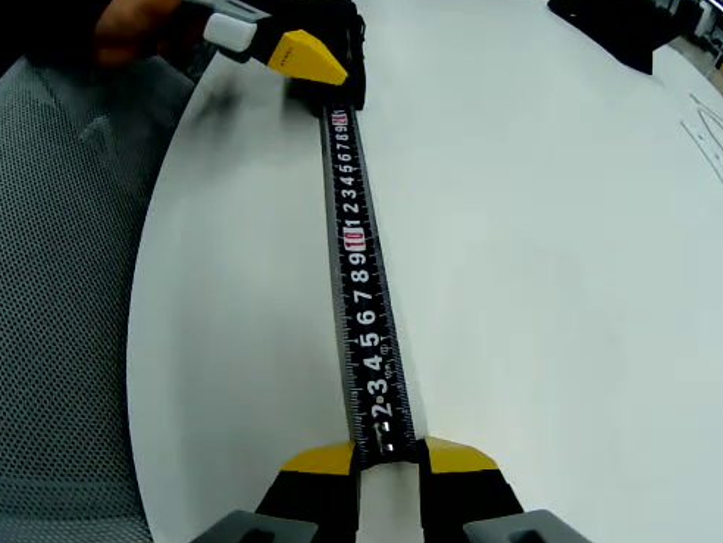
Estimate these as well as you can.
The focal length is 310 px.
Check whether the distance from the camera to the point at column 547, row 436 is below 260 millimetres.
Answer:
yes
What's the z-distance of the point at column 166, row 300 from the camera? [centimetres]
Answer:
16.3 centimetres
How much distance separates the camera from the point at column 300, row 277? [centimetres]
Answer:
15.7 centimetres
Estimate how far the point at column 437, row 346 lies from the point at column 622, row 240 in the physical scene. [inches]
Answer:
5.5 inches
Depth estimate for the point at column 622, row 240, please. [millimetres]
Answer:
144 millimetres
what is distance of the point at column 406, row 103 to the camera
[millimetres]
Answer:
208 millimetres
